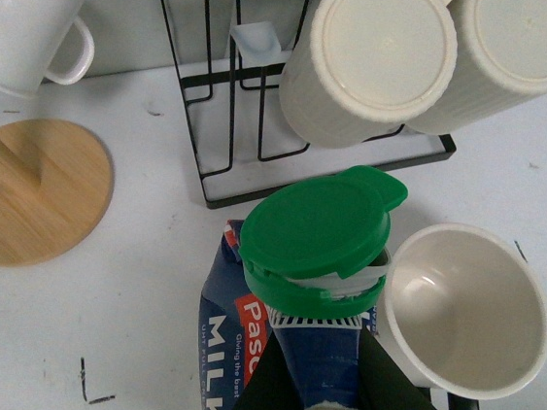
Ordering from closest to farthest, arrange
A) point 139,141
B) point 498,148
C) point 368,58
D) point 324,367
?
1. point 324,367
2. point 368,58
3. point 139,141
4. point 498,148

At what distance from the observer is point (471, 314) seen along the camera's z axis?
264 millimetres

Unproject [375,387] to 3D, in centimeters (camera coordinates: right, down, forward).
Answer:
(1.7, 3.1, 6.6)

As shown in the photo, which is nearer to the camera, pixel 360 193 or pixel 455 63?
pixel 360 193

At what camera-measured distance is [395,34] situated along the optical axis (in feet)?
0.608

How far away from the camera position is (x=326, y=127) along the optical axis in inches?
8.84

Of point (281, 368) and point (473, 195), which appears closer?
point (281, 368)

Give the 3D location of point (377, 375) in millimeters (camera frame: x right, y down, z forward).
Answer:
(18, 30, 68)

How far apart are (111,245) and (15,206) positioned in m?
0.076

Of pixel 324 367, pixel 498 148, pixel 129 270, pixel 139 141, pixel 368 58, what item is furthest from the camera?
pixel 498 148

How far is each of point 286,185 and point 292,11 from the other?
0.466 feet

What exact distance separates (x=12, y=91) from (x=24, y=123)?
5.05 inches

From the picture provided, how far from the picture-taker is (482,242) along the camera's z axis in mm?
229

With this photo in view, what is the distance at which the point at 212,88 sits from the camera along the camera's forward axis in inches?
13.80

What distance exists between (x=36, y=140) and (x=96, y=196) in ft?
0.238

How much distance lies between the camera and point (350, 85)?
0.183 meters

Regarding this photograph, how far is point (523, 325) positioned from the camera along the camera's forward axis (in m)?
0.219

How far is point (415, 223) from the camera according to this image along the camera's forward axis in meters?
0.322

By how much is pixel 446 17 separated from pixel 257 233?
17.2 centimetres

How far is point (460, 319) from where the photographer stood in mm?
275

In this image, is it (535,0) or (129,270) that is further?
(129,270)

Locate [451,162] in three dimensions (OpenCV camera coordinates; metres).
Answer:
(0.161, -0.038, 0.351)

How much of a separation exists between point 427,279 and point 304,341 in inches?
9.79
